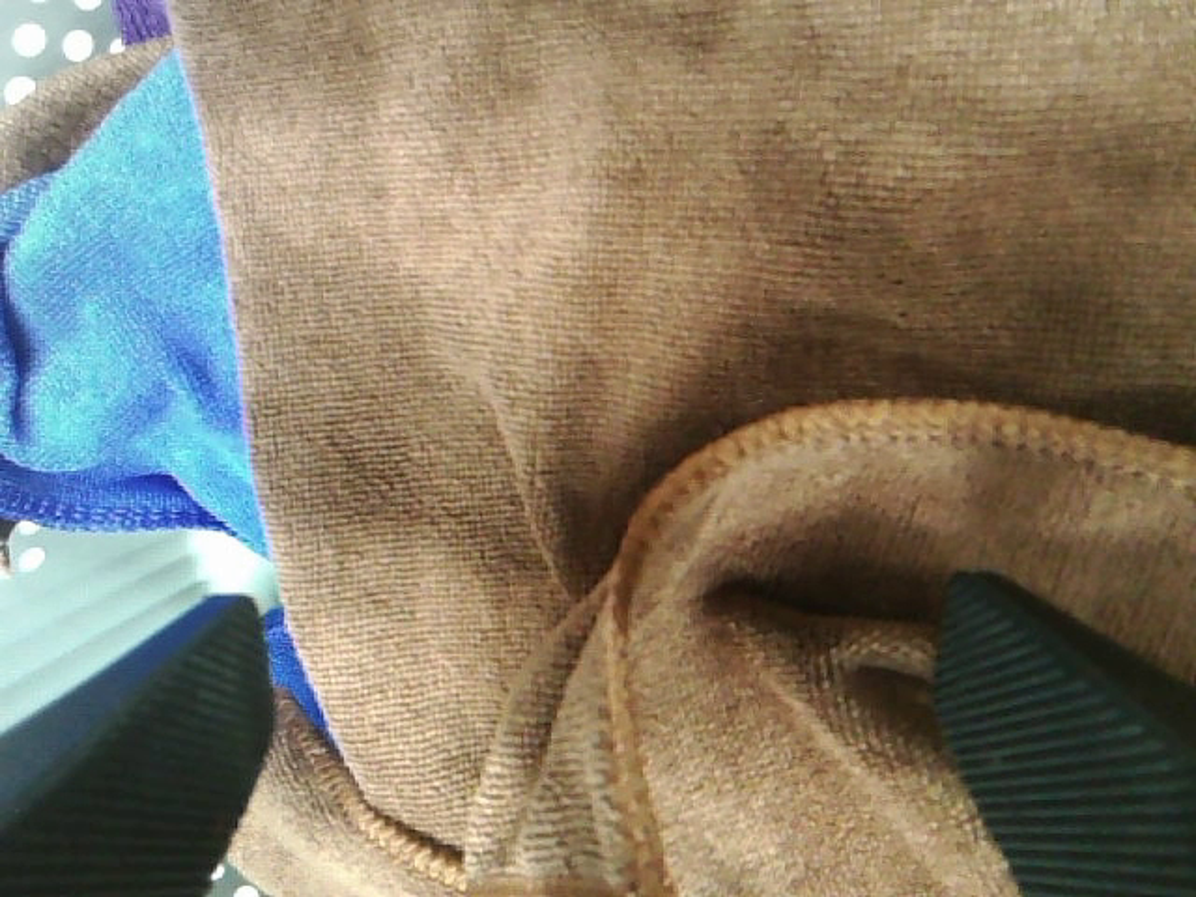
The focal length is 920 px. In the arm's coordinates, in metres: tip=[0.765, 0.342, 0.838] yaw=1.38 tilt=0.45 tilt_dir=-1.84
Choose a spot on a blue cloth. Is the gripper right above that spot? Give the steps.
Blue cloth: pixel (96, 318)
Going straight down, the gripper lands at: (593, 650)
Offset right in the image ≈ -0.116 m
Offset up in the image ≈ 0.025 m
Image right, in the arm's axes = (cos(yaw), sin(yaw)) = (cos(1.38), sin(1.38)) = (0.190, 0.982)
Image up, in the arm's axes = (-sin(yaw), cos(yaw)) = (-0.982, 0.190)
Move = offset right · image right + offset up · image up = -0.116 · (0.190, 0.982) + 0.025 · (-0.982, 0.190) = (-0.047, -0.109) m
Target = tip + move = (0.765, 0.342) + (-0.047, -0.109) = (0.718, 0.233) m
Distance to move = √((-0.047)² + (-0.109)²) = 0.119 m
Lined up (within 0.02 m)? 0.119 ≥ 0.02, so no
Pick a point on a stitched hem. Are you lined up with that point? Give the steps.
Stitched hem: pixel (896, 428)
Going straight down, the gripper lands at: (593, 650)
Offset right in the image ≈ 0.031 m
Offset up in the image ≈ 0.027 m
Image right, in the arm's axes = (cos(yaw), sin(yaw)) = (cos(1.38), sin(1.38)) = (0.190, 0.982)
Image up, in the arm's axes = (-sin(yaw), cos(yaw)) = (-0.982, 0.190)
Move = offset right · image right + offset up · image up = 0.031 · (0.190, 0.982) + 0.027 · (-0.982, 0.190) = (-0.021, 0.036) m
Target = tip + move = (0.765, 0.342) + (-0.021, 0.036) = (0.744, 0.378) m
Distance to move = √((-0.021)² + 0.036²) = 0.042 m
Lined up (within 0.02 m)? 0.042 ≥ 0.02, so no
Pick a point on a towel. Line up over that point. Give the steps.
Towel: pixel (563, 279)
Going straight down, the gripper lands at: (593, 650)
Offset right in the image ≈ -0.020 m
Offset up in the image ≈ 0.042 m
Image right, in the arm's axes = (cos(yaw), sin(yaw)) = (cos(1.38), sin(1.38)) = (0.190, 0.982)
Image up, in the arm's axes = (-sin(yaw), cos(yaw)) = (-0.982, 0.190)
Move = offset right · image right + offset up · image up = -0.020 · (0.190, 0.982) + 0.042 · (-0.982, 0.190) = (-0.045, -0.012) m
Target = tip + move = (0.765, 0.342) + (-0.045, -0.012) = (0.720, 0.330) m
Distance to move = √((-0.045)² + (-0.012)²) = 0.047 m
Lined up to begin with (within 0.02 m)? 0.047 ≥ 0.02, so no
